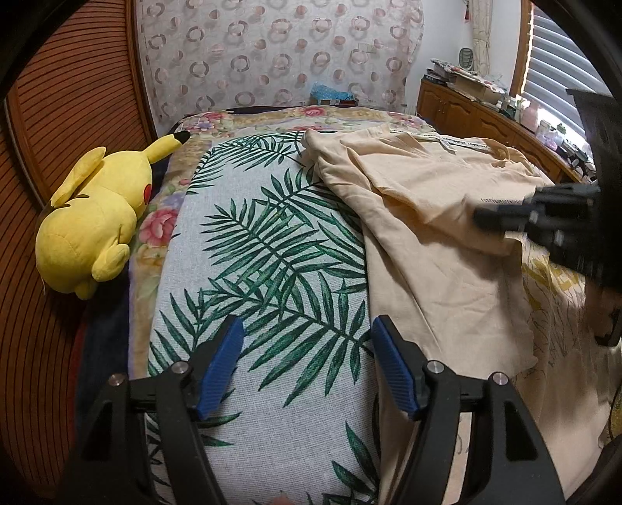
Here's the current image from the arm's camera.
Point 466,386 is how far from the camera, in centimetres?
6.4 cm
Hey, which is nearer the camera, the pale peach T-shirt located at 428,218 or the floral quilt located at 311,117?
The pale peach T-shirt
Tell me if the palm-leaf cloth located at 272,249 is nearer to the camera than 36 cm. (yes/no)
Yes
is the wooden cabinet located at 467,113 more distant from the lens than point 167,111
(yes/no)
No
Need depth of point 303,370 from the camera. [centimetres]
10.9 cm
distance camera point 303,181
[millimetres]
208 mm
